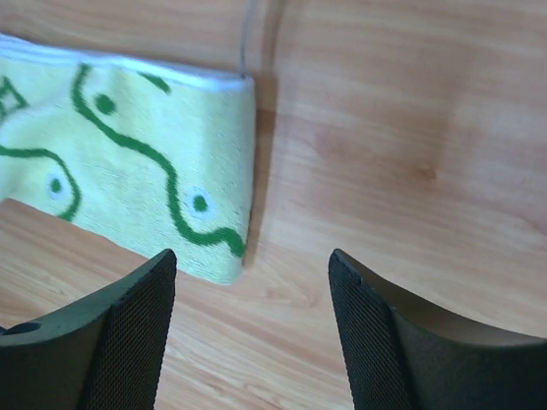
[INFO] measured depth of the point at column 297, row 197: 21.8 cm
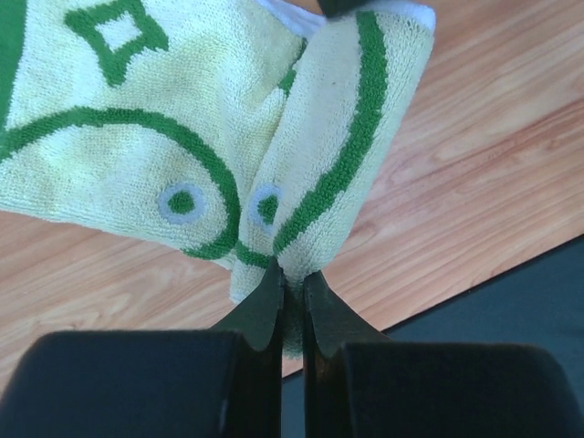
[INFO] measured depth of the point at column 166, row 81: 15.0 cm
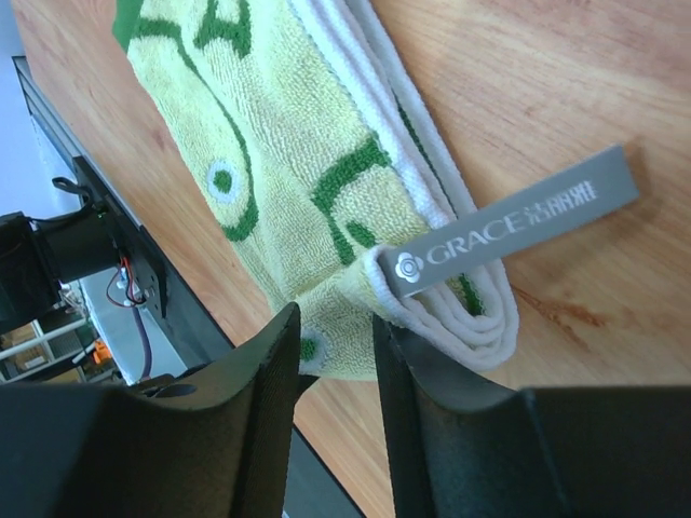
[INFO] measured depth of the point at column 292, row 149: 13.8 cm
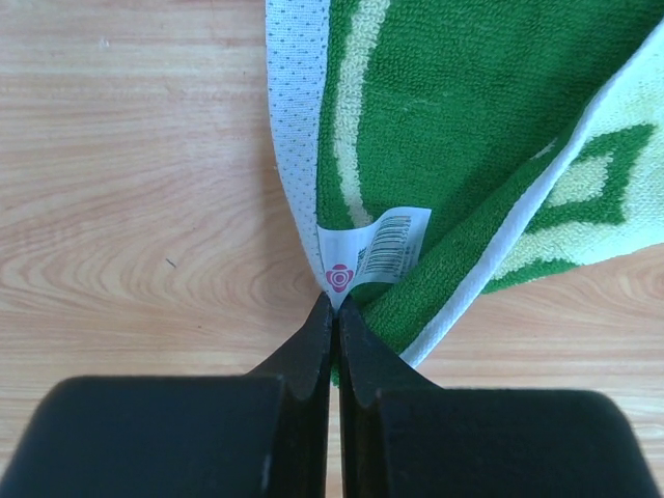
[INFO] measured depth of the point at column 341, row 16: 10.5 cm
